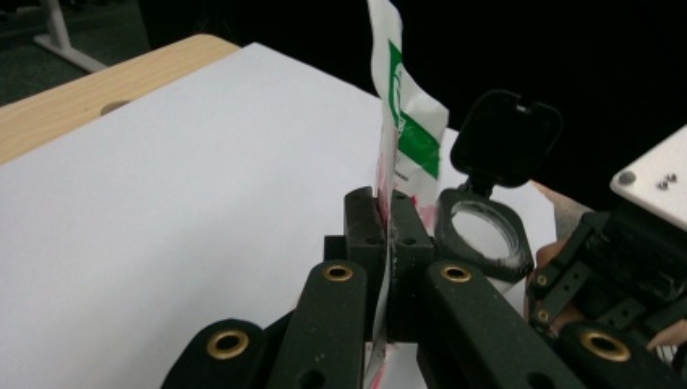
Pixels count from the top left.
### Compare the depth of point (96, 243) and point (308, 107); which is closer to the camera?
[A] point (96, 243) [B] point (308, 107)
[A]

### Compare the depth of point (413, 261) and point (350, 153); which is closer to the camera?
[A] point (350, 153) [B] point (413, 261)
[B]

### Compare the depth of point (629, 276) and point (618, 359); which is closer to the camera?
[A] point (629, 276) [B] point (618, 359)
[B]

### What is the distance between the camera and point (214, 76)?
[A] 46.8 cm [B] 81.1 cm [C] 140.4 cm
[A]

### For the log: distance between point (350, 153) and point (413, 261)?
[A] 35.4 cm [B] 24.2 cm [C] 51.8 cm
[A]

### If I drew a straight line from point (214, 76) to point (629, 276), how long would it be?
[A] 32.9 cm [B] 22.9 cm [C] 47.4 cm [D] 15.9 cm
[C]

